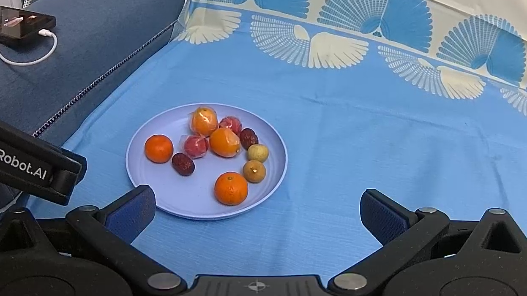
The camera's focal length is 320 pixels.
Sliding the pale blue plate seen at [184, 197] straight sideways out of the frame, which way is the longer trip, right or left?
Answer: right
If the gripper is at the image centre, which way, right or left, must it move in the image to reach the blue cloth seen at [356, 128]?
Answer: right
